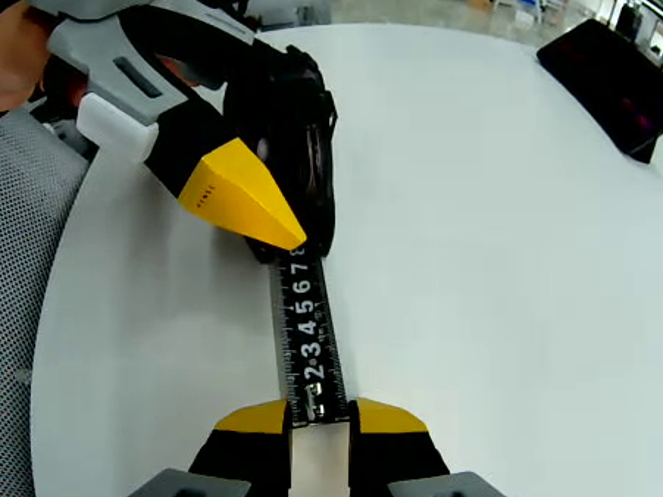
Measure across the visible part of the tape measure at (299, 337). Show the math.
Real size ≈ 2.3 cm
Opposite edges: (277, 341), (333, 332)
Size in pixels = sqrt((333 - 277)^2 + (341 - 332)^2) = 57 px
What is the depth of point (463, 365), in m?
0.136
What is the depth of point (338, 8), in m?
2.220
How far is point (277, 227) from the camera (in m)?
0.113
